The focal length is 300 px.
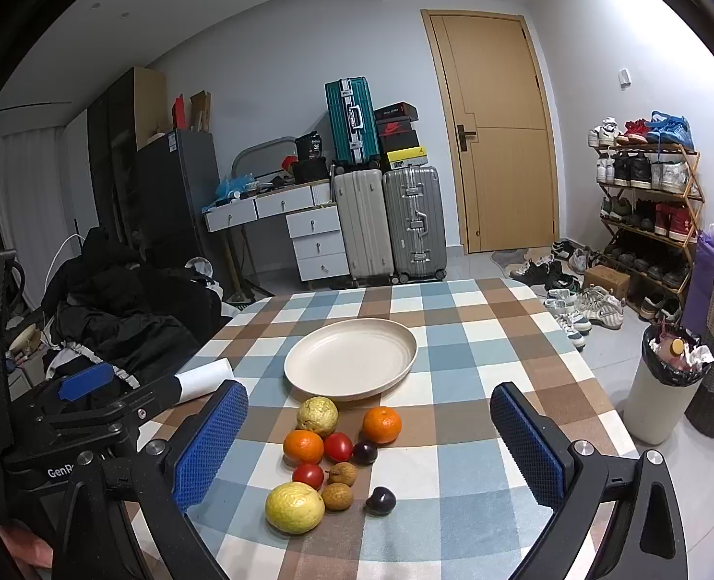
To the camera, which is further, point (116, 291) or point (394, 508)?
point (116, 291)

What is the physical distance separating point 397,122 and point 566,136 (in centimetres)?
146.9

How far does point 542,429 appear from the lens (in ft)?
0.225

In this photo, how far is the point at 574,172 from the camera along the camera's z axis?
70.42 inches

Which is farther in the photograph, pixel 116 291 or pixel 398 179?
pixel 398 179

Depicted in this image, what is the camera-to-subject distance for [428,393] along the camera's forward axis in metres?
0.347

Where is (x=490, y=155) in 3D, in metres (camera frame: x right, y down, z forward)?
(1.051, -1.092, 2.016)

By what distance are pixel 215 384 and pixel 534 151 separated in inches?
103.96

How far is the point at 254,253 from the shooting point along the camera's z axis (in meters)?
2.386

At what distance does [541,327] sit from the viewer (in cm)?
42.1

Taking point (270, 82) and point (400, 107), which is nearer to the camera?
point (400, 107)

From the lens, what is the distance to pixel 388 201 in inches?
70.09

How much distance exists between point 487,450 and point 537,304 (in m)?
0.359

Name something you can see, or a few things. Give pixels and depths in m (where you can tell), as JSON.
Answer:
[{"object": "bare cream plate", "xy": [350, 358], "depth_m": 0.447}, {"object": "shoe rack", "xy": [648, 211]}, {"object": "black liner", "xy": [662, 380]}]

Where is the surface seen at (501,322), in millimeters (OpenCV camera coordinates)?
(249, 55, 463)

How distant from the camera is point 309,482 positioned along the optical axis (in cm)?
22.8

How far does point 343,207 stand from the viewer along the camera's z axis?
181.0cm

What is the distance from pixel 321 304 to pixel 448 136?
6.498 feet
